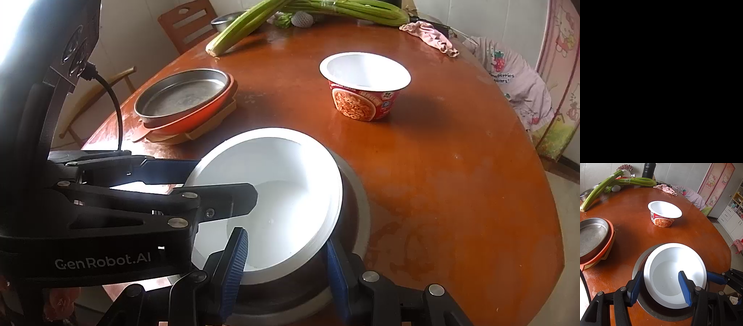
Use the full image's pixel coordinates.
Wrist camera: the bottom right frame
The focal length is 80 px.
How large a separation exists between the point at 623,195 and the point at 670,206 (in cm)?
29.4

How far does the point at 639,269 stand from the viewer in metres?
0.12

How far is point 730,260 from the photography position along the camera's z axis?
0.26 m

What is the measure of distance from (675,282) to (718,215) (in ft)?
10.39

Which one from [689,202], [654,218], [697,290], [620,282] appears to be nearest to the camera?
[697,290]

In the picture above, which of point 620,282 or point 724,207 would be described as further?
point 724,207

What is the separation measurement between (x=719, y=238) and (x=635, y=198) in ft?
1.53

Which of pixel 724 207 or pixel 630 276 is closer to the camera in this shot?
pixel 630 276

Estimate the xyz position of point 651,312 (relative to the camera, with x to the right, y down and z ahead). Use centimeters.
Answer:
(-1.5, 9.3, 8.5)

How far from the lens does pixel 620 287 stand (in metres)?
0.07

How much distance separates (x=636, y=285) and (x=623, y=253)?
0.11 meters

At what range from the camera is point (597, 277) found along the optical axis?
12.5 cm

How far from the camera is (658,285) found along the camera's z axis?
5.25 inches

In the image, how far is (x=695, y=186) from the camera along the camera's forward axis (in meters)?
1.20

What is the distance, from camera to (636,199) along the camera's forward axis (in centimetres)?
35.5

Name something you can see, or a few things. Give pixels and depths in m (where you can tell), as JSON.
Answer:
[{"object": "steel pan", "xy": [586, 238]}, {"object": "orange plate", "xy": [610, 232], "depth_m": 0.149}, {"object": "red noodle cup", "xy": [662, 222], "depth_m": 0.236}, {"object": "white bowl", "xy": [673, 265], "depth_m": 0.159}, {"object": "wider steel bowl", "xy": [638, 263], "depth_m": 0.127}, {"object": "small steel bowl", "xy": [586, 194]}]

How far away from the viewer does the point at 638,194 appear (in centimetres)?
40.4

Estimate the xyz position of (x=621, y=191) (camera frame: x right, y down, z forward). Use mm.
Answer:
(-258, -352, 409)
